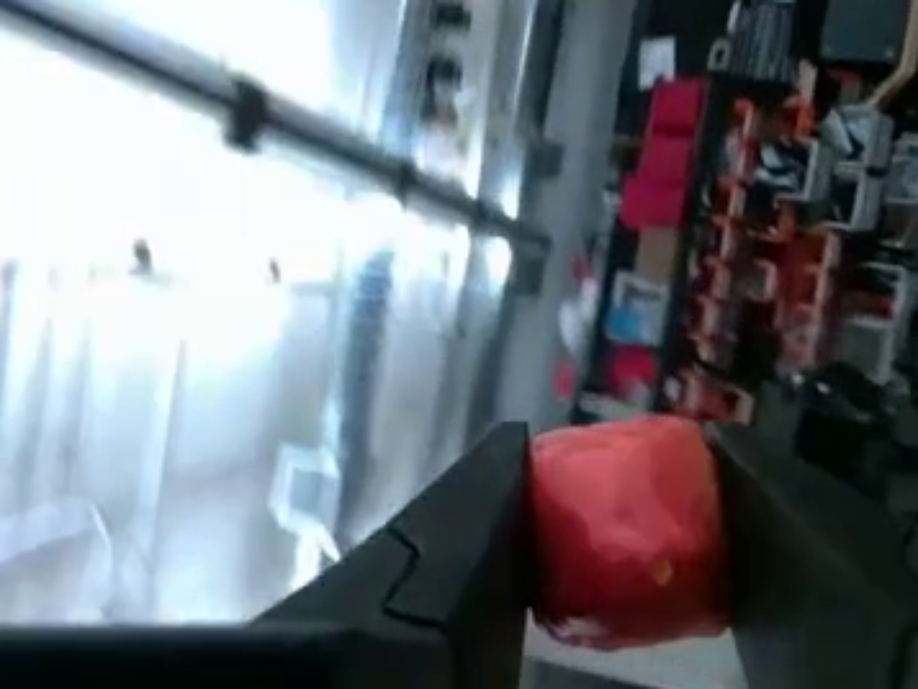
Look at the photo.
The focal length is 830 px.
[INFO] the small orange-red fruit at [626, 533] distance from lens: 8.6 cm
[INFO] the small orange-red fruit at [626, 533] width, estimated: 2.0 cm
